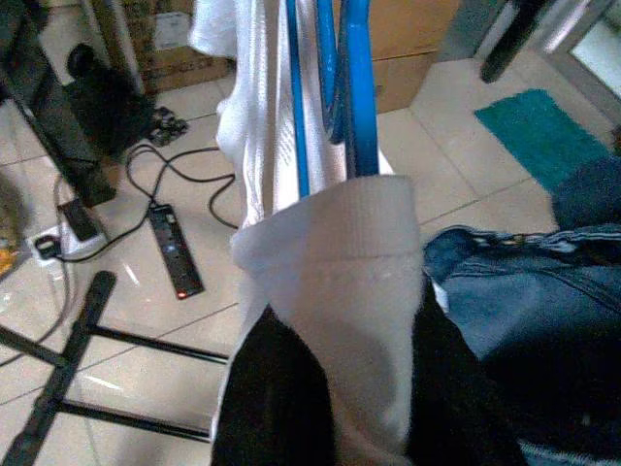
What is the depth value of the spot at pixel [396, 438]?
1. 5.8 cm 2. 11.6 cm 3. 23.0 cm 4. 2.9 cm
1
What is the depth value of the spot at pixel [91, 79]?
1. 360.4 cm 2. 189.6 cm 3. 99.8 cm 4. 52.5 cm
3
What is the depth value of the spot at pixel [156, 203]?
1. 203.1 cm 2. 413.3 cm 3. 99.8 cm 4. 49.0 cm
3
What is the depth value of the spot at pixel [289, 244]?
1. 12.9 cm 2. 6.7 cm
2
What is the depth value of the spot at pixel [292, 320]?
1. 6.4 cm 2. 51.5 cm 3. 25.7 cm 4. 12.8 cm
1
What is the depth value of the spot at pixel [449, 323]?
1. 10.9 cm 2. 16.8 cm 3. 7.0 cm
3
